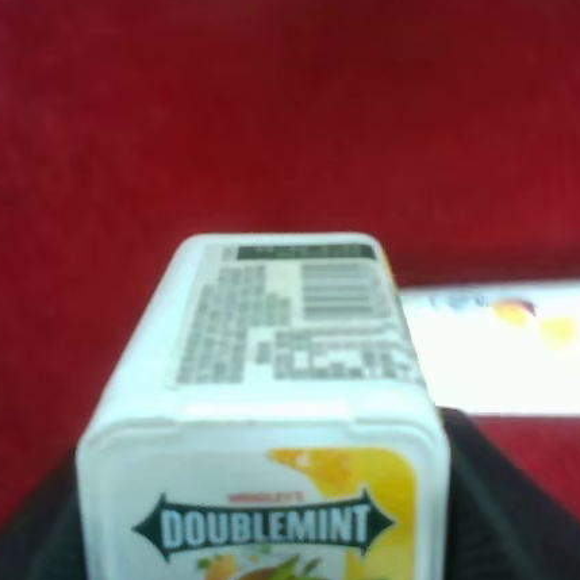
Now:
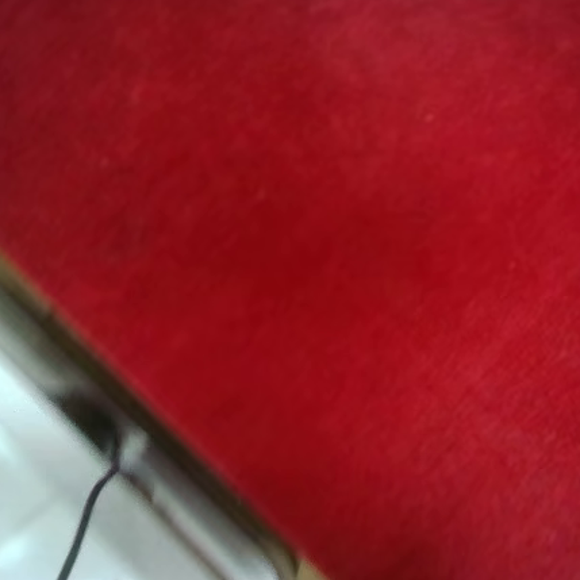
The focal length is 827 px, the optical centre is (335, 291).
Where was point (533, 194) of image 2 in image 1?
out of view
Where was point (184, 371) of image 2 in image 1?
out of view
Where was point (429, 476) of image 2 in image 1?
out of view
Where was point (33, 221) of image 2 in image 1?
out of view
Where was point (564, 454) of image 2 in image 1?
out of view
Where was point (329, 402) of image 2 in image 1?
out of view
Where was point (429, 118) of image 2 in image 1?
out of view
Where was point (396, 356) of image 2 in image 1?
out of view
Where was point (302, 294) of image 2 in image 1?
out of view
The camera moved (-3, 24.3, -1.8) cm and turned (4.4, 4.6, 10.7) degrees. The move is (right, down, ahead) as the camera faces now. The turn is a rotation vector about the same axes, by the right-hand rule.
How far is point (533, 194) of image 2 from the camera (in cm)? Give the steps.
Match in image 1: out of view, so can't triangulate
Depth ≈ 34.1 cm
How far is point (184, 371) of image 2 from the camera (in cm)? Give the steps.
Match in image 1: out of view, so can't triangulate
Depth ≈ 33.5 cm
